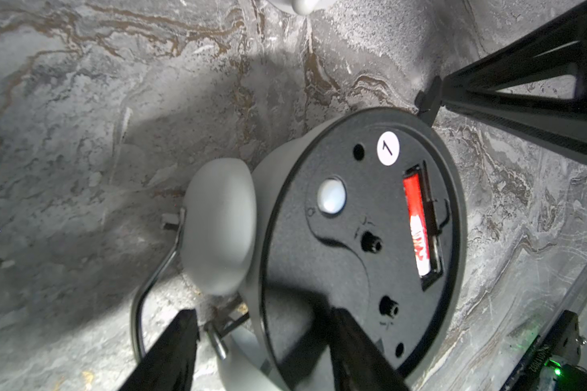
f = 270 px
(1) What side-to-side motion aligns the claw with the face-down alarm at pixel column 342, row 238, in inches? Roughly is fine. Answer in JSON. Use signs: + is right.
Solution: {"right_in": 1}
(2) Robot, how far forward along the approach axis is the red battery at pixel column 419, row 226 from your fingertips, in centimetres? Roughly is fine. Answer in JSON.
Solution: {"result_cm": 3}
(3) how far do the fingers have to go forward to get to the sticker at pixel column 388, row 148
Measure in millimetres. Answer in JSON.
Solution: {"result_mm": 38}
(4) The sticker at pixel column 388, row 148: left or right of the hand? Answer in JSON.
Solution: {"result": "right"}
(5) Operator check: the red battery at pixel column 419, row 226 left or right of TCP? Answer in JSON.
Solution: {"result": "right"}
